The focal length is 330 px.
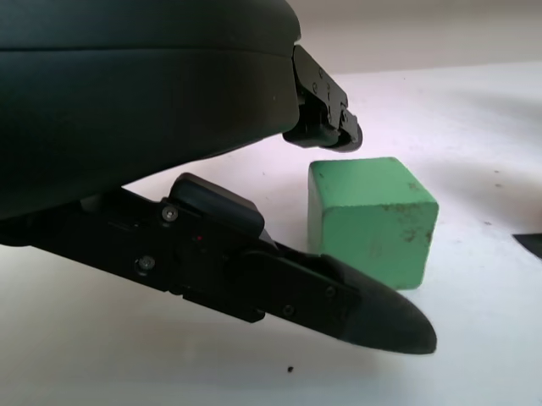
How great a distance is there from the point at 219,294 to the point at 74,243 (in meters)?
0.036

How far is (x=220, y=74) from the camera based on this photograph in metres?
0.063

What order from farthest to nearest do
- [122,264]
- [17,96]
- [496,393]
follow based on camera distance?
[496,393] > [122,264] > [17,96]

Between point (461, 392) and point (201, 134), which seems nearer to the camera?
point (201, 134)

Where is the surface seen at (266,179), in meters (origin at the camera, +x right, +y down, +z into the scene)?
(-0.003, -0.016, 0.264)

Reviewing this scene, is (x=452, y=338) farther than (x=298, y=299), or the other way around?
(x=452, y=338)

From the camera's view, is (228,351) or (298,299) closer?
(298,299)

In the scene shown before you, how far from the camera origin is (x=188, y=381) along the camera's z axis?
0.128 m

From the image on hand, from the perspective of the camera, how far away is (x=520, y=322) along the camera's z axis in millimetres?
136

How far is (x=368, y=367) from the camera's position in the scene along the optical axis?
127mm

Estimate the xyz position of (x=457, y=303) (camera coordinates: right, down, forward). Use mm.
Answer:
(84, 46, 147)

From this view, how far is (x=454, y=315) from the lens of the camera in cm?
14.2

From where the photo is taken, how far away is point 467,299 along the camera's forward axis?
148mm

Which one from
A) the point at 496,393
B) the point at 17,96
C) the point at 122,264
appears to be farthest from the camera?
the point at 496,393

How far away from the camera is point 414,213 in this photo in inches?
5.17

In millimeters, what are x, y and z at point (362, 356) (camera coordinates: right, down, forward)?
(36, 62, 131)

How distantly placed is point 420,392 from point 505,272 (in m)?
0.081

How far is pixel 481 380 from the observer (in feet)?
0.388

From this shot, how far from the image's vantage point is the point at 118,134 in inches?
2.05

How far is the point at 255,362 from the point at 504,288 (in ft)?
0.386

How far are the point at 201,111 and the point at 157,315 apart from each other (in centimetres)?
12.7

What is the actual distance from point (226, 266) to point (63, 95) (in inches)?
2.05

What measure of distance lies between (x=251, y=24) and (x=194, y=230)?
0.048 meters
